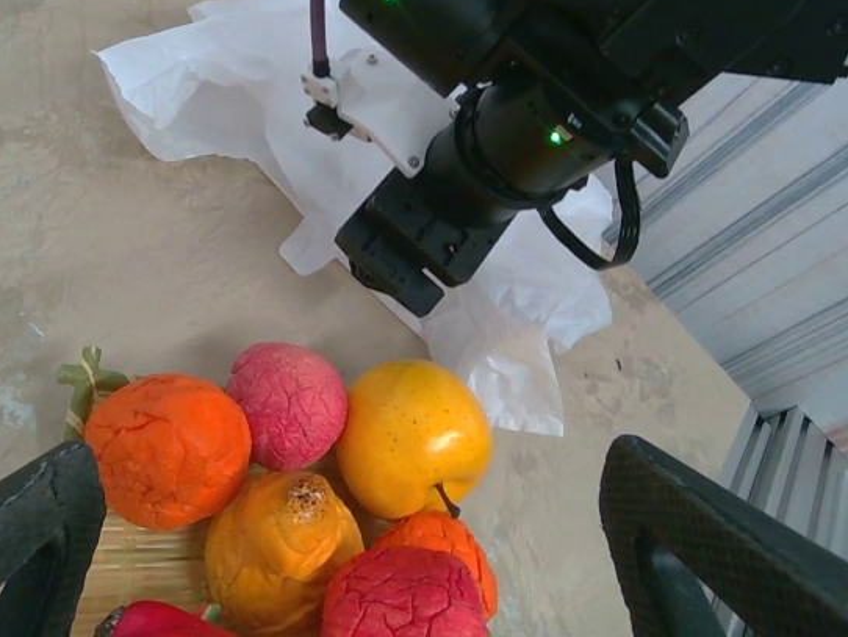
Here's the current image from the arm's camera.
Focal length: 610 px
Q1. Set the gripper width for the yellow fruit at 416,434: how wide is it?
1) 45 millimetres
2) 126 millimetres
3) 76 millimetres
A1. 3

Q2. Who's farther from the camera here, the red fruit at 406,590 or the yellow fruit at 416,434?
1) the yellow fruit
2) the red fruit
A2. 1

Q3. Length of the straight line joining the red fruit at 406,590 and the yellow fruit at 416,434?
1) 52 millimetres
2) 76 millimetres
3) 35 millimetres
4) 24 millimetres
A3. 2

